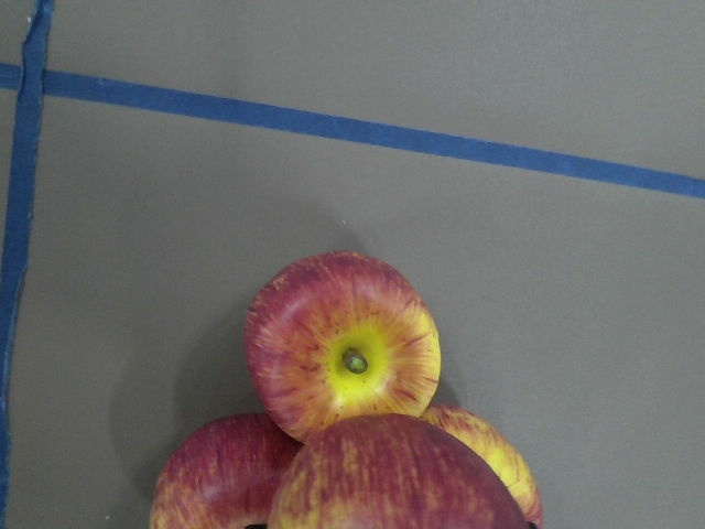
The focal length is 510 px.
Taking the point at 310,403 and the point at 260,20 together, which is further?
the point at 260,20

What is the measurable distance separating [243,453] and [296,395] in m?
0.030

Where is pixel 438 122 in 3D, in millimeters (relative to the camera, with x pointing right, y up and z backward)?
(38, 64, -225)

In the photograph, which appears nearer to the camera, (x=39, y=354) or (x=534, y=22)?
(x=39, y=354)

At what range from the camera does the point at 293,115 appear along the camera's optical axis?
0.214m

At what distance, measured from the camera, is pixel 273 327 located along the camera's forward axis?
16.4cm

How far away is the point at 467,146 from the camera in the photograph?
0.228 metres

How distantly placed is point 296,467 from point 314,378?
0.109 feet

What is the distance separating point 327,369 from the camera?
0.547 ft

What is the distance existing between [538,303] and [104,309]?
19.0 centimetres

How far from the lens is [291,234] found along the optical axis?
218 mm

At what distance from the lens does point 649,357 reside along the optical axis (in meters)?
0.252

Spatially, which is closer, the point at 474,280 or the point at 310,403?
the point at 310,403

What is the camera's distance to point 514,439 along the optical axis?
24.3 centimetres

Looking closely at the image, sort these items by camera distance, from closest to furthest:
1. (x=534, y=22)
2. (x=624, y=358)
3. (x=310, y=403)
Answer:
1. (x=310, y=403)
2. (x=534, y=22)
3. (x=624, y=358)

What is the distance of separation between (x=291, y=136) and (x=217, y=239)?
2.09 inches

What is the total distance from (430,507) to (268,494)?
70 mm

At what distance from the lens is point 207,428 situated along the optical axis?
0.616 feet

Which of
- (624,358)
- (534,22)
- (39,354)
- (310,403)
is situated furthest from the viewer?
(624,358)

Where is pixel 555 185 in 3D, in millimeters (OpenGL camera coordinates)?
(94, 38, -237)

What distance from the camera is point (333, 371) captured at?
0.168 metres

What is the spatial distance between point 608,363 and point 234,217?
7.45 inches

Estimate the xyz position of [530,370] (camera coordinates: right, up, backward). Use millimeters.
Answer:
(84, -49, -241)
